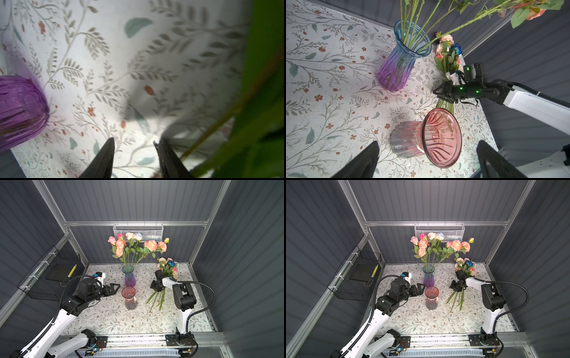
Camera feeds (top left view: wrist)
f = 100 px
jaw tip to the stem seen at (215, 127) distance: 0.066 metres
